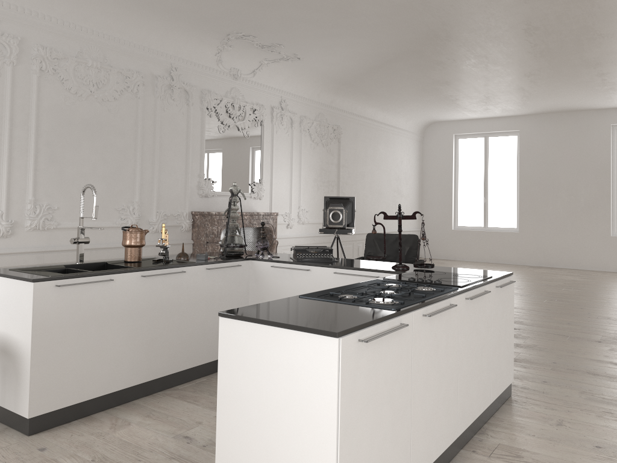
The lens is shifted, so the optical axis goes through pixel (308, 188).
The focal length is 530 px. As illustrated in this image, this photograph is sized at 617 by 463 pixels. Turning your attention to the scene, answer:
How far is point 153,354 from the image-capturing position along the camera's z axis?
12.2 feet

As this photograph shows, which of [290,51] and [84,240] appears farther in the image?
[290,51]

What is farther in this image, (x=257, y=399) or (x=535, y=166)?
(x=535, y=166)

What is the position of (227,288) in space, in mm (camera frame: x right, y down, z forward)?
(-661, 812, 4345)

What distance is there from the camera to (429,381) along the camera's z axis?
2548 mm

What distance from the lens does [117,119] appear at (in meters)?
6.89

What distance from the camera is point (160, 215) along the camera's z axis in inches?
293

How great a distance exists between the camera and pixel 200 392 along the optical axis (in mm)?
3775

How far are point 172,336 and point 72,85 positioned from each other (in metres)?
3.86

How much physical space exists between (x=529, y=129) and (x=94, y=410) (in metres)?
12.7

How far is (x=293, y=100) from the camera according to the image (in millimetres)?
10039

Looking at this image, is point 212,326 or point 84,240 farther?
point 212,326

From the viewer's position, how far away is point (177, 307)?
12.8ft

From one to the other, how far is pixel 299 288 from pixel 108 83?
4123 mm

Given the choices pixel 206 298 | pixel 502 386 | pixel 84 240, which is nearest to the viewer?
pixel 502 386

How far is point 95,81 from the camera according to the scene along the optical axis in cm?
660

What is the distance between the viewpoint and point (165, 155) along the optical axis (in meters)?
7.53

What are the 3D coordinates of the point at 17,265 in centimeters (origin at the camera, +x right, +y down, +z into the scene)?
(-318, 84, 581)

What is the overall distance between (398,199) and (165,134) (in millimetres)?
7748

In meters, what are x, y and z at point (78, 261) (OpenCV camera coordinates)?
(-1.67, 0.53, 3.86)

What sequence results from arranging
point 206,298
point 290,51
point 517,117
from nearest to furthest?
point 206,298 → point 290,51 → point 517,117

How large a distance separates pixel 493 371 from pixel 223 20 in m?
5.56

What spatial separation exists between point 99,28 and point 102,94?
820 mm
